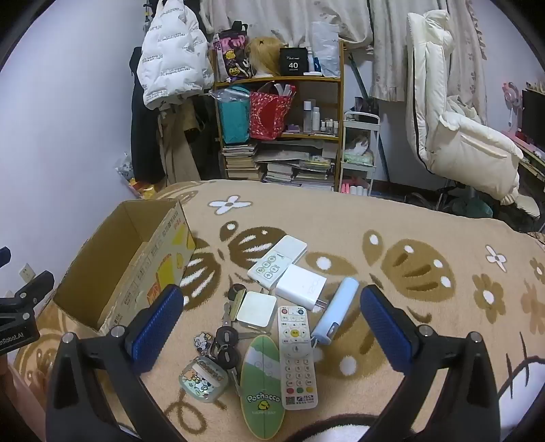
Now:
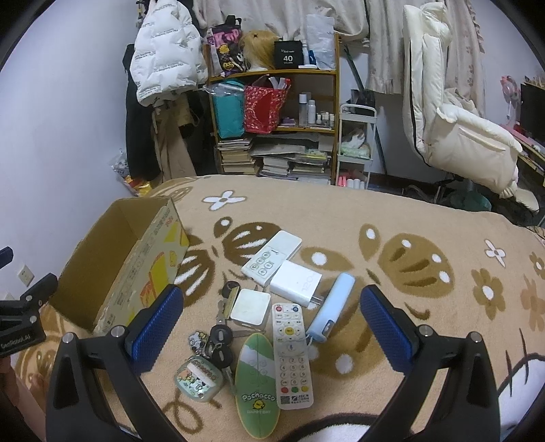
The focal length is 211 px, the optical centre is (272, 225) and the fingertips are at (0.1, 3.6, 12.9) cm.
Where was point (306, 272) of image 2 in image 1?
[311, 276]
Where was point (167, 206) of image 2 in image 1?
[175, 208]
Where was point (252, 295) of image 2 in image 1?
[258, 298]
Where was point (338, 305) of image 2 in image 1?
[342, 308]
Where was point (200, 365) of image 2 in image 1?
[205, 366]
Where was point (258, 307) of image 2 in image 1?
[264, 310]
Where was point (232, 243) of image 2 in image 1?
[238, 246]
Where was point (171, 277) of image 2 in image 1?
[177, 279]
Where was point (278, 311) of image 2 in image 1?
[284, 313]
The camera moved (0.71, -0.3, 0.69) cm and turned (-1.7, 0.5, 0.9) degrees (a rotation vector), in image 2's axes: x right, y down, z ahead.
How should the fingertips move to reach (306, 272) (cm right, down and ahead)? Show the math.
Same point in image 1: (311, 276)
Lens distortion: small
Without the rotation = (311, 276) rotated by (1.7, -0.5, -0.9) degrees = (310, 269)
Parallax in x = 310 − 306 = 4 px, too small to triangulate
Depth by eye ≈ 29.9 cm
Right of the camera ≈ 4.8 cm
Down from the camera ≈ 6.9 cm
Offset = (right, down, depth) − fingertips = (4.8, 6.9, 29.9) − (0.1, 3.6, 12.9) = (4.7, 3.3, 17.0) cm
Would closing now pinch that exact spot? no
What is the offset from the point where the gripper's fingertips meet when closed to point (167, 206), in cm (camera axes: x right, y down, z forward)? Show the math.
Same point in image 1: (175, 208)
Lens distortion: small
Without the rotation = (175, 208) rotated by (1.7, -0.5, -0.9) degrees = (172, 203)
Parallax in x = 172 − 167 = 5 px, too small to triangulate
Depth by eye ≈ 29.7 cm
Right of the camera ≈ -16.4 cm
Down from the camera ≈ -3.0 cm
Offset = (right, down, depth) − fingertips = (-16.4, -3.0, 29.7) − (0.1, 3.6, 12.9) = (-16.5, -6.6, 16.8) cm
Would closing now pinch that exact spot? no
